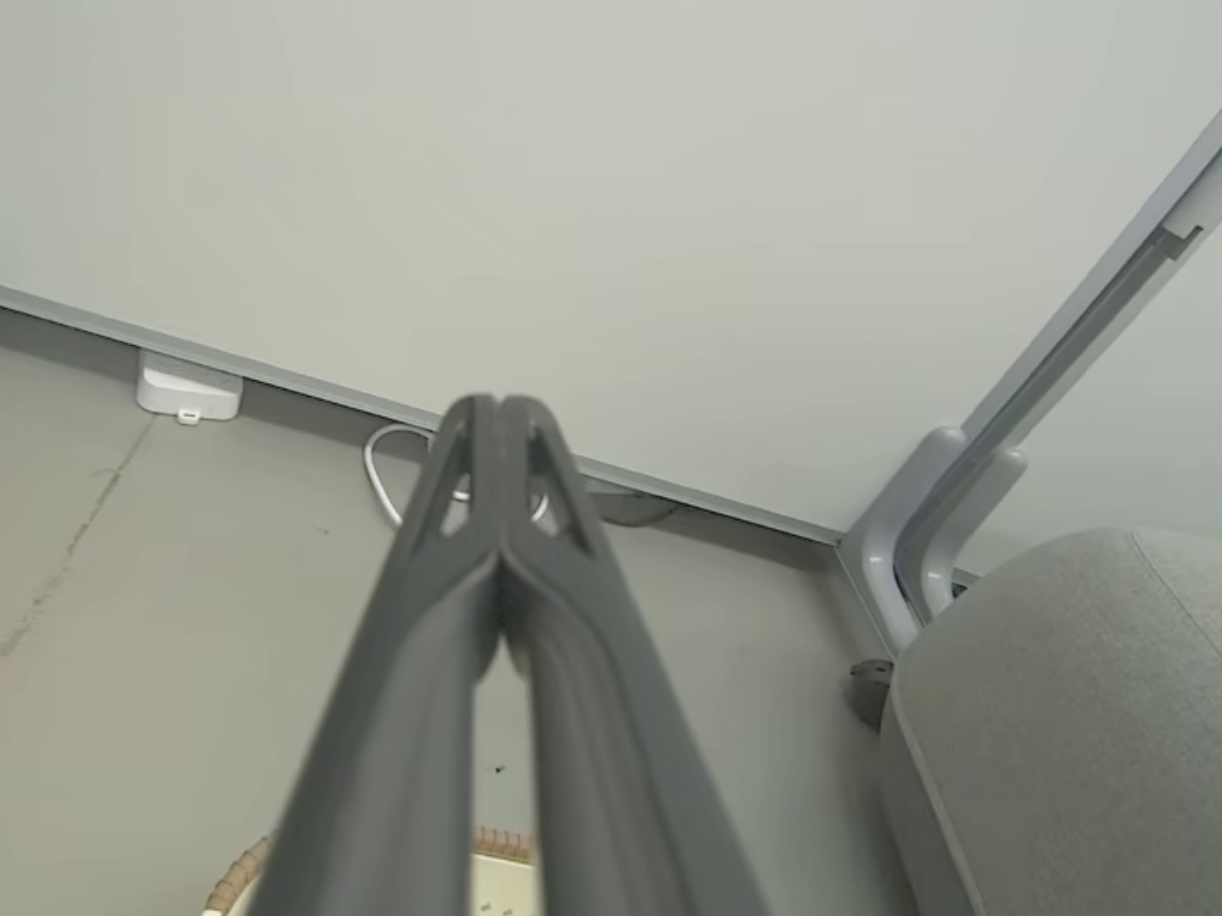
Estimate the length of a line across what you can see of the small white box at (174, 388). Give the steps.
Physical size ≈ 9.2 cm
Endpoints: (139, 378), (238, 408)
Apparent size = √((238 - 139)² + (408 - 378)²) = 103 px
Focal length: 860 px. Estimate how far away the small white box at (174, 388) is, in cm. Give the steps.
Distance = focal length × physical size / apparent size = 860 × 9.2 / 103 = 76.8 cm
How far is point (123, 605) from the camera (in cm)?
62.8
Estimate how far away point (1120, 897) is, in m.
0.459
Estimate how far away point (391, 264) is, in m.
0.738
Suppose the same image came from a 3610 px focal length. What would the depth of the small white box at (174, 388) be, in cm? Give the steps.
Distance = focal length × physical size / apparent size = 3610 × 9.2 / 103 = 322.4 cm
